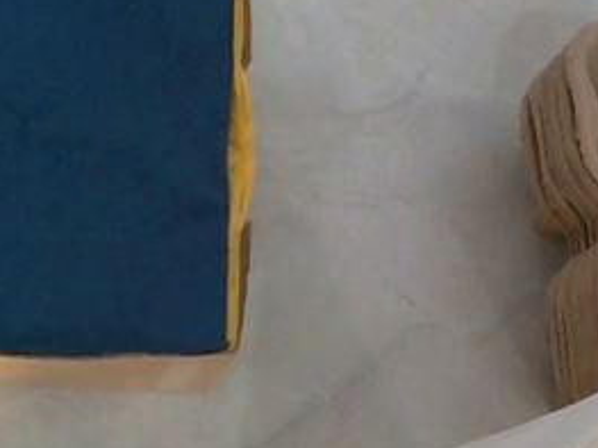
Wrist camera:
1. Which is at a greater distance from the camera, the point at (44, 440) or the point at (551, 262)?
The point at (551, 262) is deeper.
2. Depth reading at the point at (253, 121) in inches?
Roughly 18.2 inches from the viewpoint.
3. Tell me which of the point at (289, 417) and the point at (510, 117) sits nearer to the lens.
The point at (289, 417).
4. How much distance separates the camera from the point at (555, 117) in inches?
It's roughly 16.9 inches from the lens.
